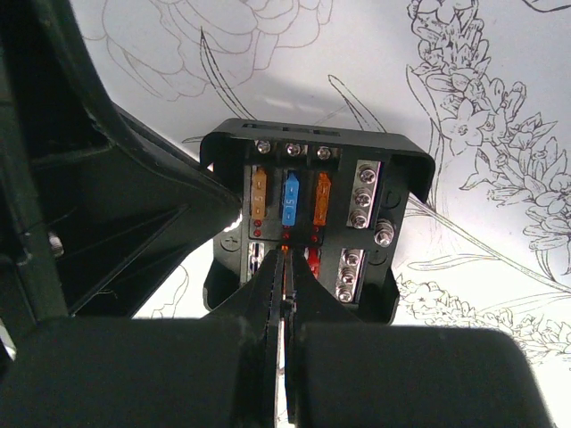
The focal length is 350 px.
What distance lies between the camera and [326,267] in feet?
0.52

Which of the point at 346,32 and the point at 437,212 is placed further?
the point at 437,212

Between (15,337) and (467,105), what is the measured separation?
172 millimetres

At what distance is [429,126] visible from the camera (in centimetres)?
15.6

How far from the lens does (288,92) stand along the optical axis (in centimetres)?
15.2

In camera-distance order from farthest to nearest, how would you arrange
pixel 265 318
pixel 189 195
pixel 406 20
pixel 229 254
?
pixel 229 254 → pixel 406 20 → pixel 189 195 → pixel 265 318

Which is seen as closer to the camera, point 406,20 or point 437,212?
point 406,20

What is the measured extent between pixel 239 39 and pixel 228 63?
0.01 m

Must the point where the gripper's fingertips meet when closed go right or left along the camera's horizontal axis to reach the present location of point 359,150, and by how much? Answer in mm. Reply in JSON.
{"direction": "right", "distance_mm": 32}

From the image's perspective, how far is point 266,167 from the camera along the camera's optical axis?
0.14m

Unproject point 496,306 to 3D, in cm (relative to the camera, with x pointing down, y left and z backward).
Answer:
(5.1, -11.8, -19.6)

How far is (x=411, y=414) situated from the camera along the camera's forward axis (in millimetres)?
29

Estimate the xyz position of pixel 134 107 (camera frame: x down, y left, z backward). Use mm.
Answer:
(-49, 70, -157)

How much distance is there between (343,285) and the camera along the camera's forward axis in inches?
6.41

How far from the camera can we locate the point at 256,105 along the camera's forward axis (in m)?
0.15

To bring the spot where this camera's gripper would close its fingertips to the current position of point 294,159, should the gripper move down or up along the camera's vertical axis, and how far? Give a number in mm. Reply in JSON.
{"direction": "up", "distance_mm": 41}

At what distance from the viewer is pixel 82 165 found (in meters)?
0.07

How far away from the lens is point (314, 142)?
130 millimetres

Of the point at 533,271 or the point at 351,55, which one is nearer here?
the point at 351,55

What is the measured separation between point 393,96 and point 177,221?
0.342 ft

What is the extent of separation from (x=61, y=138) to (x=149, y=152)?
0.066ft

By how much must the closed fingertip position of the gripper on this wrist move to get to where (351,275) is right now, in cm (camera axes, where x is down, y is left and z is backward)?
(0.9, -3.4, -1.0)

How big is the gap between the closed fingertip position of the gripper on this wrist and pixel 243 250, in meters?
0.02

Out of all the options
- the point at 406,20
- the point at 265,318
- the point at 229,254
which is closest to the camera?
the point at 265,318

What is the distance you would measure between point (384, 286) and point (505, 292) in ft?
0.26

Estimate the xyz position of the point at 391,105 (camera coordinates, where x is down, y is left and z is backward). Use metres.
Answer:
(-0.048, -0.045, -0.153)
